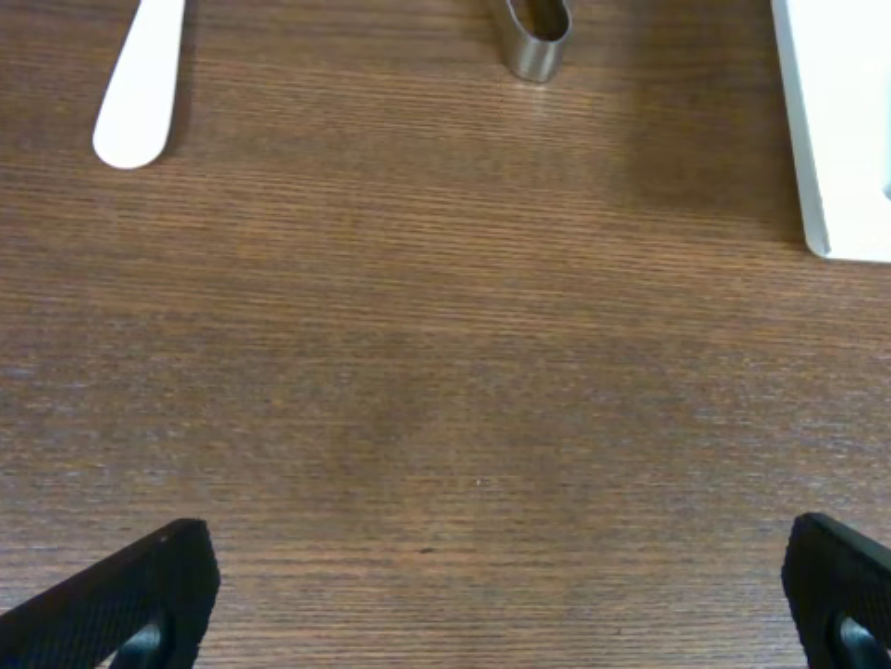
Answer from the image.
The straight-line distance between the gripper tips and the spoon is 18.7 centimeters.
